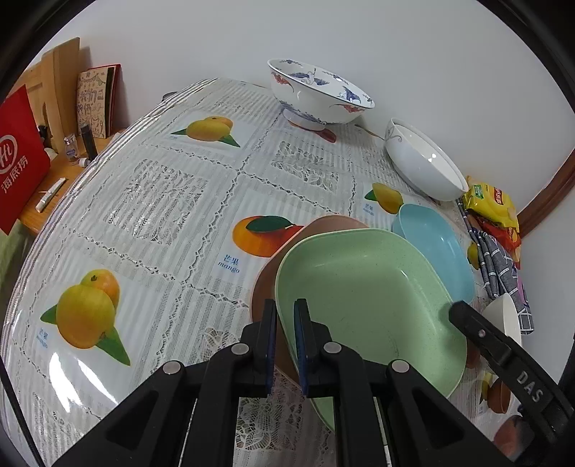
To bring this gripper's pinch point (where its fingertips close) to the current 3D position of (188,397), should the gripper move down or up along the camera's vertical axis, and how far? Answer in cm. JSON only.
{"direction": "down", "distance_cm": 1.7}

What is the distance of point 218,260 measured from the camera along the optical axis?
160mm

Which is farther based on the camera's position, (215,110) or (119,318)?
(215,110)

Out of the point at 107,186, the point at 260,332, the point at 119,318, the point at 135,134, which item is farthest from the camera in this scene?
the point at 135,134

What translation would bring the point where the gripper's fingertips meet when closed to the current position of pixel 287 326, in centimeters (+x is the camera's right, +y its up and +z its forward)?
(0.2, -0.8, -1.3)

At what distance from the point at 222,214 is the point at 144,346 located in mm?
120

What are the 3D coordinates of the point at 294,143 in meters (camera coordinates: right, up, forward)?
(0.014, 0.141, 0.269)

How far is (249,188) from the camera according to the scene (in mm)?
203

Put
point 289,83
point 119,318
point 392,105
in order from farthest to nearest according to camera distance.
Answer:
1. point 392,105
2. point 289,83
3. point 119,318

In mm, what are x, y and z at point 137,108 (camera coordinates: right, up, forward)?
(-387, 373, 396)

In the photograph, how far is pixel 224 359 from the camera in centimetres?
6.9

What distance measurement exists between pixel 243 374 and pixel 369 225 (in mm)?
214

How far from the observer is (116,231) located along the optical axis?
141 mm

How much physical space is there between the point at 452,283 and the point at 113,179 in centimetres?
41.7

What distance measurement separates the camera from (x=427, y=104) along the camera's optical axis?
313 millimetres

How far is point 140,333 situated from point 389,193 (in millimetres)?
307

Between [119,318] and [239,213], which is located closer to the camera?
[119,318]

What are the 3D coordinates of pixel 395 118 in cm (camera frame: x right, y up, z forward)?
(21.2, 25.1, 32.7)

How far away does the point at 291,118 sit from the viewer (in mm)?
301

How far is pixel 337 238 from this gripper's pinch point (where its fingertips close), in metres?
0.06

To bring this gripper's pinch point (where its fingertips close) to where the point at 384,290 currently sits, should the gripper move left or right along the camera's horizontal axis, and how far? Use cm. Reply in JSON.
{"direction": "right", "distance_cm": 7.4}

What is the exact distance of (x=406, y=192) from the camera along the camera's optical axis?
30.7 cm

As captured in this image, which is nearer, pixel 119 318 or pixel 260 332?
pixel 260 332

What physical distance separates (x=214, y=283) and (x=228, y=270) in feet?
0.05

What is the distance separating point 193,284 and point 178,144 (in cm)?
16.4

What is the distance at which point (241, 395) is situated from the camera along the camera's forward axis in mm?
65

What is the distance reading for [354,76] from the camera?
1.032 ft
